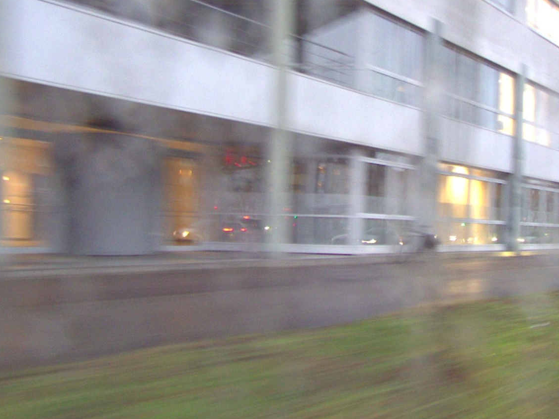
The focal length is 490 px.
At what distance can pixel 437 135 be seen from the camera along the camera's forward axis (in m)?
14.2

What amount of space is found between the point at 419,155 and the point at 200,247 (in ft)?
22.1

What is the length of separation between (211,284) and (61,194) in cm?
517

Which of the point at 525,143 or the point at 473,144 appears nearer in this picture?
the point at 473,144

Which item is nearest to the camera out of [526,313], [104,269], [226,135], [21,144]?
[526,313]

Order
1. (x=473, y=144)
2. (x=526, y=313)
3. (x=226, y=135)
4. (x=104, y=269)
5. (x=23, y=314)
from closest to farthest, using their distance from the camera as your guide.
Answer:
(x=23, y=314) → (x=526, y=313) → (x=104, y=269) → (x=226, y=135) → (x=473, y=144)

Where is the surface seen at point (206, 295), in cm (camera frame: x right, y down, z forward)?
(-94, 108, 644)

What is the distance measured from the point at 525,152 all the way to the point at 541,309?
12803mm

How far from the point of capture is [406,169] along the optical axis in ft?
48.8

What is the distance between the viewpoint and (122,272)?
8.80 meters

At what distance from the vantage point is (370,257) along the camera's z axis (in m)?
12.5

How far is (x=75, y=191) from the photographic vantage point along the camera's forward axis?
10830 millimetres

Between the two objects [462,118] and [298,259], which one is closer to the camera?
[462,118]

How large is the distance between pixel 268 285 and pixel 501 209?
42.6 ft

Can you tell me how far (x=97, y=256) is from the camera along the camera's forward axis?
10.1 metres

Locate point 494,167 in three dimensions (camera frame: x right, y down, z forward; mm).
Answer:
(7581, -1434, 16742)

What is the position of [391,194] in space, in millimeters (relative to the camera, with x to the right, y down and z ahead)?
(3142, -413, 13533)

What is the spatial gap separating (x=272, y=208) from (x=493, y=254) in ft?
29.9

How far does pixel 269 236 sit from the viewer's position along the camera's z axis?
11.0 m

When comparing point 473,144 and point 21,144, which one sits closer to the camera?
point 473,144

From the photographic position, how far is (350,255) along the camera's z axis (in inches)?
481

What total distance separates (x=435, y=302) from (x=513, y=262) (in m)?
8.87

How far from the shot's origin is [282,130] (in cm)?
1103
